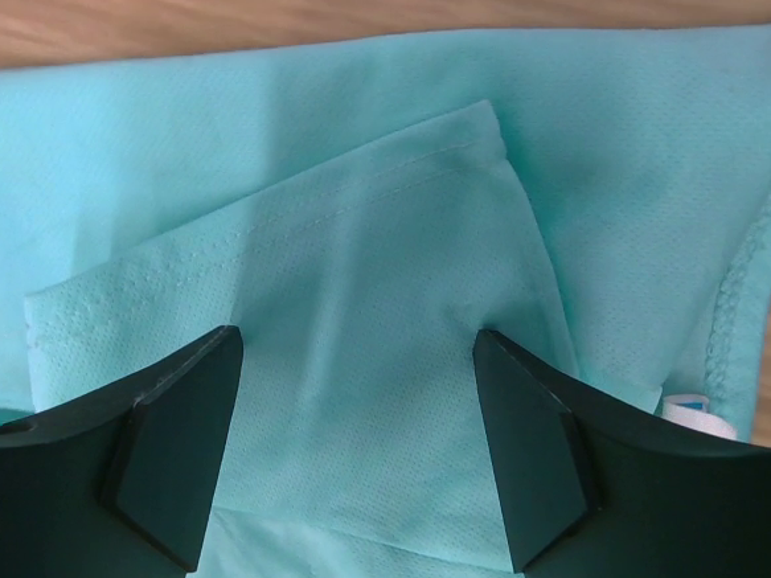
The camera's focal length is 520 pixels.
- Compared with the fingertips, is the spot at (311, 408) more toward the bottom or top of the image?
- Bottom.
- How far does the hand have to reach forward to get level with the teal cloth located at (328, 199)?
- 0.029 metres forward.
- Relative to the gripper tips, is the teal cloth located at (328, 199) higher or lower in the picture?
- Higher.
